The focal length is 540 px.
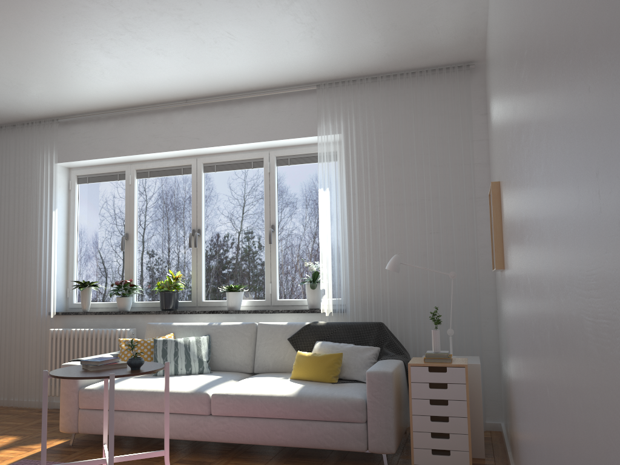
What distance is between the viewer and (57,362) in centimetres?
503

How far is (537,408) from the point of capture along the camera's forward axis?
180 centimetres

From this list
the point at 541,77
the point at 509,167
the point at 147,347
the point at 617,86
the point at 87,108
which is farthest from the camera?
the point at 87,108

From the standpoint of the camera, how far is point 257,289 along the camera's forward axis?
503cm

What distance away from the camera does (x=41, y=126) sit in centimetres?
547

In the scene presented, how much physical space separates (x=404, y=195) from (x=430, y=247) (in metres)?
0.48

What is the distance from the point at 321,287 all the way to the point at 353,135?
132 centimetres

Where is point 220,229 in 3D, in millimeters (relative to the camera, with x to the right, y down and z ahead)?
(-864, -123, 5193)

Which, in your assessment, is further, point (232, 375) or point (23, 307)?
point (23, 307)

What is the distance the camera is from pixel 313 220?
4.93 metres

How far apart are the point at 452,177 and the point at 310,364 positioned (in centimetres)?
186

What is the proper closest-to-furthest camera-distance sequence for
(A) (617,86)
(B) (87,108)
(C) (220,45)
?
(A) (617,86) < (C) (220,45) < (B) (87,108)

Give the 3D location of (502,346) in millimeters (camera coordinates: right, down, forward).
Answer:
(1349, 735, 3769)

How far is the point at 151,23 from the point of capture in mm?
3621

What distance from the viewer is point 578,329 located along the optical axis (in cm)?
105

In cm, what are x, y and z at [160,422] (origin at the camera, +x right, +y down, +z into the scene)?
(-102, 123, 366)

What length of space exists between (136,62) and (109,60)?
7.8 inches

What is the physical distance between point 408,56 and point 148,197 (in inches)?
114

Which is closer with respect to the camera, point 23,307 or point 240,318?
point 240,318

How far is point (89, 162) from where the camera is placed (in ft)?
18.0

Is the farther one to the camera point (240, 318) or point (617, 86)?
point (240, 318)

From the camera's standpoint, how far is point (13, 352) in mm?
5375

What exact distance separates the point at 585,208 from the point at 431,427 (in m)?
2.54
